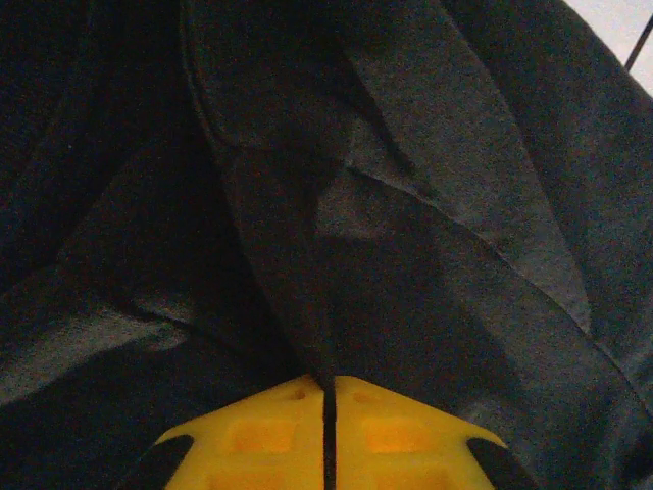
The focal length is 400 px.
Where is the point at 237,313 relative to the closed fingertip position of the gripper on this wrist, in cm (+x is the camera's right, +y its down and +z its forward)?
(-2.4, -1.7, 0.9)

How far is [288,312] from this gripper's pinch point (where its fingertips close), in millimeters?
21

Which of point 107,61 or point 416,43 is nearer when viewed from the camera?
point 107,61

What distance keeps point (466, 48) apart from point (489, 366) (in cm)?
10.2

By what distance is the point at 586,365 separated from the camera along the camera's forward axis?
145mm

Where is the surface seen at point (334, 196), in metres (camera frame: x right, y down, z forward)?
(0.003, -0.014, 0.114)

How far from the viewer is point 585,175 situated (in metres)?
0.139

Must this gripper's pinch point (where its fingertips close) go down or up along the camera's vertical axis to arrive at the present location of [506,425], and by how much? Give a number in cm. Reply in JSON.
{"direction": "down", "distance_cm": 2.8}

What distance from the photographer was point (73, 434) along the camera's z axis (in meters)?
0.099

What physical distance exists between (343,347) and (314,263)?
26 mm

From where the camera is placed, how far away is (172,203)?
9.8 centimetres

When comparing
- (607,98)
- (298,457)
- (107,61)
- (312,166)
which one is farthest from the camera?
(607,98)

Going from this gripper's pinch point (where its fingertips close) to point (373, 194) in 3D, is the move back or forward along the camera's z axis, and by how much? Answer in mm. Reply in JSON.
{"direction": "forward", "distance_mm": 26}

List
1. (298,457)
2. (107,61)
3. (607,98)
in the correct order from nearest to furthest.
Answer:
1. (298,457)
2. (107,61)
3. (607,98)

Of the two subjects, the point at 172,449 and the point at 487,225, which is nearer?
the point at 172,449

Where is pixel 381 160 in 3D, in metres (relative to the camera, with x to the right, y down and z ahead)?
(0.017, -0.026, 0.119)

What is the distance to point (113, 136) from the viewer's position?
0.310 ft

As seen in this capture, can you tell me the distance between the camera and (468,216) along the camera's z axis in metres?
0.128

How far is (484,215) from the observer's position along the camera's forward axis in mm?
128

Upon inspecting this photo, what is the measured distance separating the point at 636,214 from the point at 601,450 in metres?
0.089

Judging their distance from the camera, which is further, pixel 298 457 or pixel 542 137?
pixel 542 137

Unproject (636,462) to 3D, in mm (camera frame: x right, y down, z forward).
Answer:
(118, 82, 152)

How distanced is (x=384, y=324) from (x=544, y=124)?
0.283ft

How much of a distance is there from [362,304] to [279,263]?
0.101 feet

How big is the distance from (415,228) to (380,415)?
67mm

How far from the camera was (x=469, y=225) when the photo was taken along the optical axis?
12.9 centimetres

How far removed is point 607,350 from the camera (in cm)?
14.6
